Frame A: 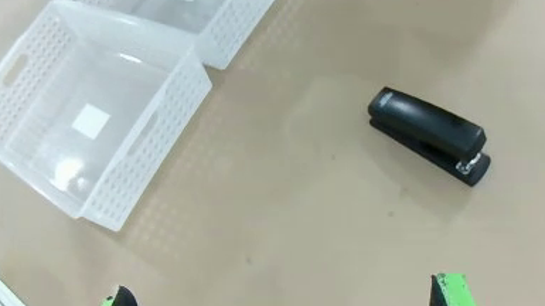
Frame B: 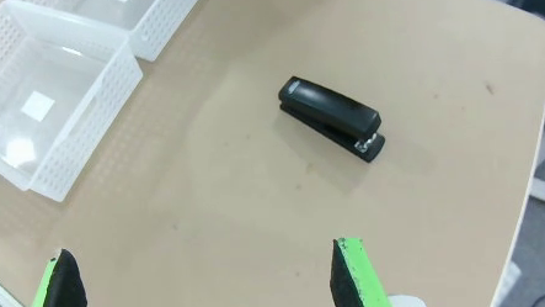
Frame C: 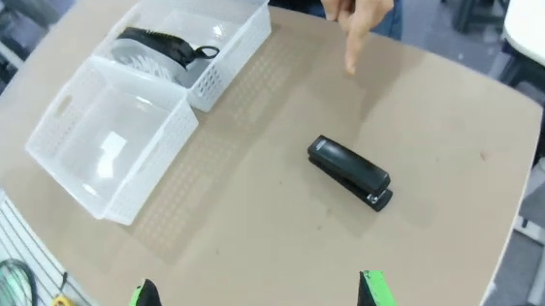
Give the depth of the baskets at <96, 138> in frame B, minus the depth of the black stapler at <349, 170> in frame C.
4.6 in
